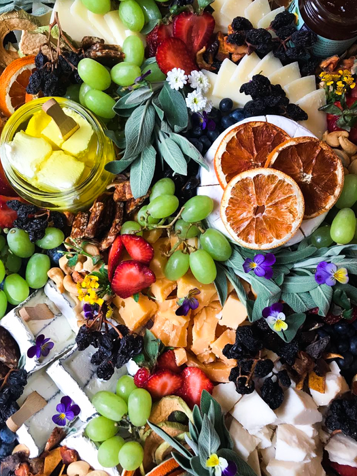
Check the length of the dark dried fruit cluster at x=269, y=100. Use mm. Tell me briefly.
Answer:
About 57 mm.
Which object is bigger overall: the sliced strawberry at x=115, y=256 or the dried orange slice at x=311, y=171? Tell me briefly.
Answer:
It's the dried orange slice.
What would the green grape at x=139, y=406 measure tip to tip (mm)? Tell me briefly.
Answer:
30 mm end to end.
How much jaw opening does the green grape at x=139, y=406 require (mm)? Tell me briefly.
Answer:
Around 18 mm, I'd say.
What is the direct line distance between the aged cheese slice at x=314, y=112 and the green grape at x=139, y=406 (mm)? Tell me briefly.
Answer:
About 276 mm apart.
